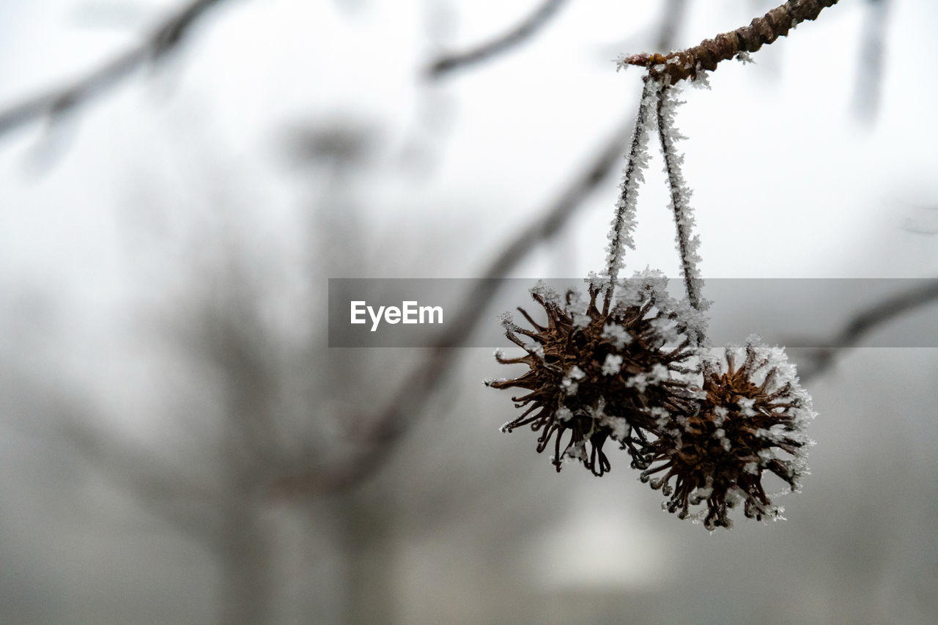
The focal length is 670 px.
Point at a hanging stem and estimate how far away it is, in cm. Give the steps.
Position in the image: (629, 191)
Opposite edges: (605, 311), (652, 80)
Apparent size = sqrt((652 - 605)**2 + (311 - 80)**2) = 236 px
Physical size ~ 3.8 cm
Depth = focal length * physical size / apparent size = 670 * 3.8 / 236 = 10.8 cm
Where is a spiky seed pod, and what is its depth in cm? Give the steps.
Position in the image: (599, 371)
Opposite edges: (503, 431), (676, 309)
Apparent size = sqrt((676 - 503)**2 + (431 - 309)**2) = 212 px
Physical size ~ 3.4 cm
Depth = focal length * physical size / apparent size = 670 * 3.4 / 212 = 10.7 cm
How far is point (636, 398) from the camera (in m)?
0.104
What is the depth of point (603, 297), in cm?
11.2
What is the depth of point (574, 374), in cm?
10.3
